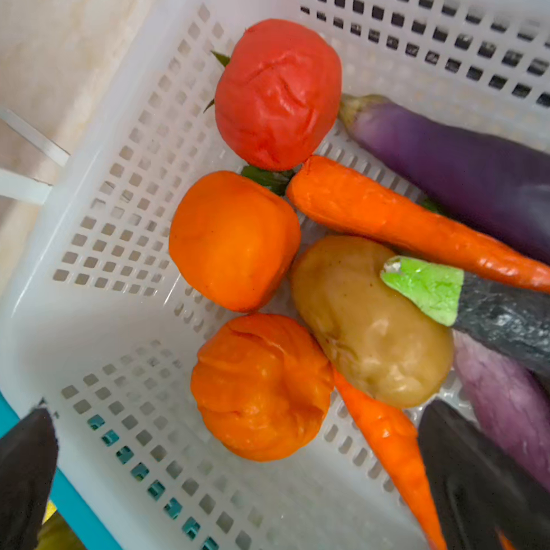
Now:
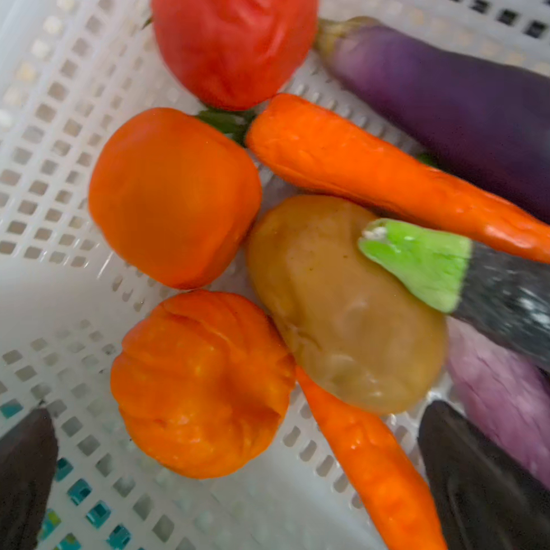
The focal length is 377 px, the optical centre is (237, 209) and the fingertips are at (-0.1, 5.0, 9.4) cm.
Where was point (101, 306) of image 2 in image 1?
[166, 328]
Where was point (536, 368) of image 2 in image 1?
[523, 368]
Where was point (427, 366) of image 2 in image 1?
[437, 368]
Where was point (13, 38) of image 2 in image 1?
[120, 129]
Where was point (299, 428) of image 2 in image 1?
[337, 426]
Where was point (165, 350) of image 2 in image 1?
[237, 359]
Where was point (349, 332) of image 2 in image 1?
[376, 343]
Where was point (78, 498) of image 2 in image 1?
[174, 475]
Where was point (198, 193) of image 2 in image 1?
[255, 237]
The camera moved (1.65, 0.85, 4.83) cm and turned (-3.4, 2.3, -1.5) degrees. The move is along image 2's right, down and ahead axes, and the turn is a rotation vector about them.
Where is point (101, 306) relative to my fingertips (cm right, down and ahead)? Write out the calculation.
In image 1: (166, 328)
Lens distortion: small
With the camera's turn undone = (166, 328) rotated by (3.4, -2.3, 1.5) degrees = (149, 303)
Shift in x = 149 - 101 = 48 px
Pixels from centre = 149 - 237 = -88 px
Depth = (focal length * move right - pixels from centre * move ahead) / shift = (377 * 1.65 - (-88) * 4.83) / 48 = (622.05 - (-425.04)) / 48 = 1047.09 / 48 = 21.8 cm
Right of the camera ≈ -7.9 cm
Down from the camera ≈ 5.3 cm
Offset = (right, down, depth) - fingertips = (-7.9, 5.3, 21.8) - (-0.1, 5.0, 9.4) = (-7.8, 0.3, 12.4) cm
Would closing now pinch that exact spot? no
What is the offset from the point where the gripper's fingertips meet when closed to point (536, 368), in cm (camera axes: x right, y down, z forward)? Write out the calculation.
In image 1: (523, 368)
Lens distortion: small
With the camera's turn undone = (523, 368) rotated by (3.4, -2.3, 1.5) degrees = (490, 345)
Shift in x = 490 - 536 = -46 px
Pixels from centre = 490 - 237 = 253 px
Depth = (focal length * move right - pixels from centre * move ahead) / shift = (377 * 1.65 - 253 * 4.83) / (-46) = (622.05 - 1221.99) / (-46) = -599.94 / (-46) = 13.0 cm
Right of the camera ≈ 10.3 cm
Down from the camera ≈ 5.2 cm
Offset = (right, down, depth) - fingertips = (10.3, 5.2, 13.0) - (-0.1, 5.0, 9.4) = (10.4, 0.2, 3.6) cm
Would closing now pinch that exact spot? no
